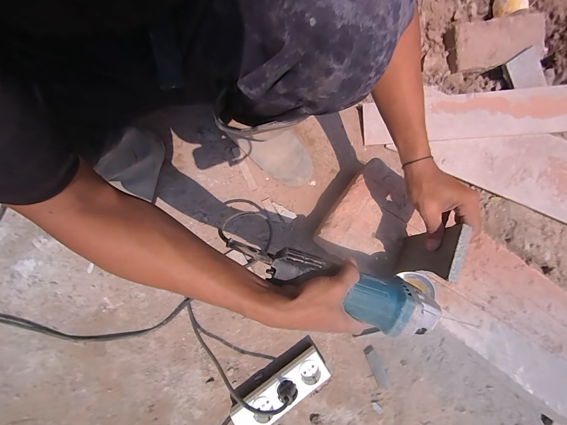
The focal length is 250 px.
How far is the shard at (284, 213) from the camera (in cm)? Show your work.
Edges: (272, 202), (291, 222)
True size ≈ 6.1 cm
Apparent size = sqrt((291 - 272)^2 + (222 - 202)^2) = 28 px
Depth = focal length * true size / apparent size = 250 * 6.1 / 28 = 54.5 cm
